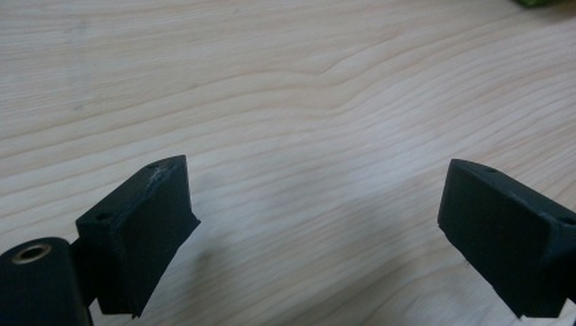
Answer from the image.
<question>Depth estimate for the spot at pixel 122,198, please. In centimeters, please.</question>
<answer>7 cm.</answer>
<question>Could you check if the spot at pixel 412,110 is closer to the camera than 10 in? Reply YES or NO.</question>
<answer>YES.</answer>
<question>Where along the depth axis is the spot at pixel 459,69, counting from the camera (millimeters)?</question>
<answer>165 mm.</answer>
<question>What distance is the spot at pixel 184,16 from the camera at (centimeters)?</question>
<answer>18 cm.</answer>
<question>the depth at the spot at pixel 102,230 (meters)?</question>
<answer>0.06 m.</answer>
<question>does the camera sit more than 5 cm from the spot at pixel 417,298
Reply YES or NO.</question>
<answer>YES.</answer>
